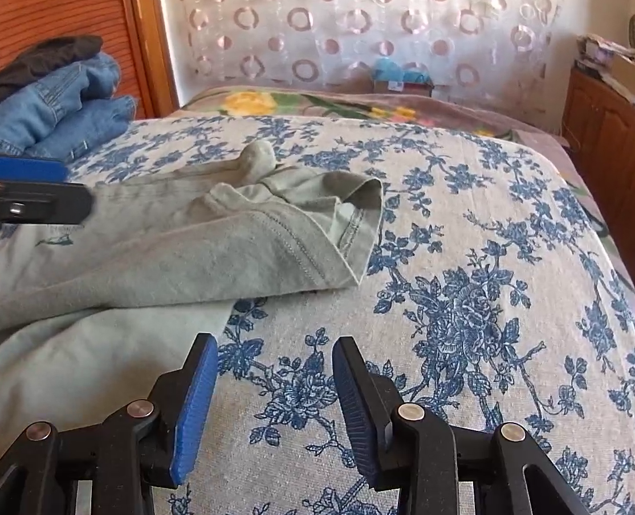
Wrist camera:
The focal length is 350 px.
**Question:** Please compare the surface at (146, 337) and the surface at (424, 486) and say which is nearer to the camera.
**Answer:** The surface at (424, 486)

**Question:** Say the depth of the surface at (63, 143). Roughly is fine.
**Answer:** 0.29 m

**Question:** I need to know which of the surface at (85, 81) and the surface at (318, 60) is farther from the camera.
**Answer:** The surface at (318, 60)

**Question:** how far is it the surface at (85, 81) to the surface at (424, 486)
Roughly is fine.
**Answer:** 0.43 m

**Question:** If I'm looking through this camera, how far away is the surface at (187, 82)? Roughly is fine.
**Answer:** 2.01 m

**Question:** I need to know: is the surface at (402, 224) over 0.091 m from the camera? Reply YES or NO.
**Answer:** YES

